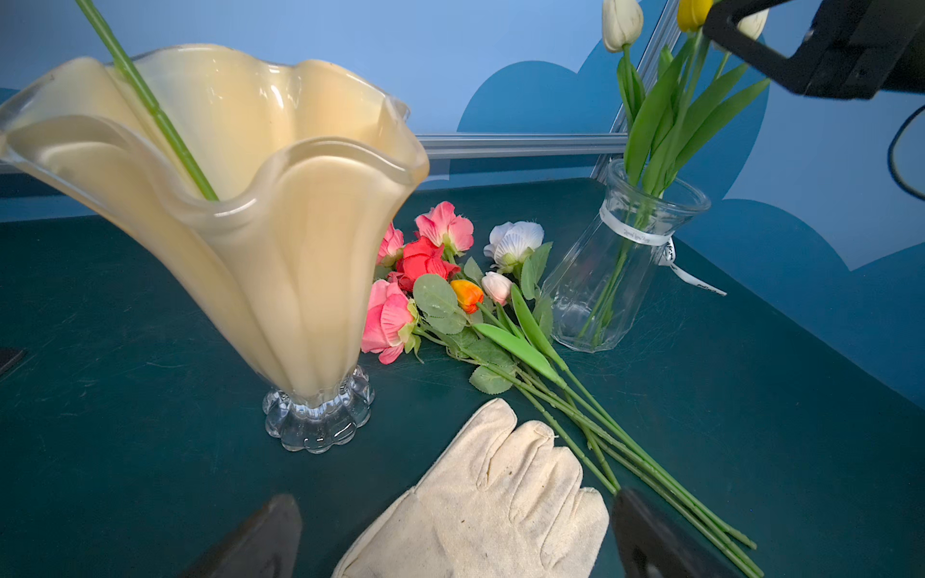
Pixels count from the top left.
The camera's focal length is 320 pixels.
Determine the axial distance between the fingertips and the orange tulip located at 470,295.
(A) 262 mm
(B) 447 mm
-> A
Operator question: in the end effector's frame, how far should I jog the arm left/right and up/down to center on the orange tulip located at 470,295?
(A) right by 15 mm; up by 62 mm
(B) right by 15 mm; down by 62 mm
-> B
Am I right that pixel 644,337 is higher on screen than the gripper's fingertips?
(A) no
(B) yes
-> B
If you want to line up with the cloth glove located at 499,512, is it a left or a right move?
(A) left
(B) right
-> B
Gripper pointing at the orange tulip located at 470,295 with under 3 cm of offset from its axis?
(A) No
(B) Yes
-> A
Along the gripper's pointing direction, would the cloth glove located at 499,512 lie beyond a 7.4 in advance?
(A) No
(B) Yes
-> A
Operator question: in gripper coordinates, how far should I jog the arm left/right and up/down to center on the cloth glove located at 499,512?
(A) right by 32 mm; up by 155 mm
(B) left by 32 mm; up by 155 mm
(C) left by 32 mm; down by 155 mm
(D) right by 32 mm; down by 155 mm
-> D
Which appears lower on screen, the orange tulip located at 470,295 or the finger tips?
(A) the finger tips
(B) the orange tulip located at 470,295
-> A
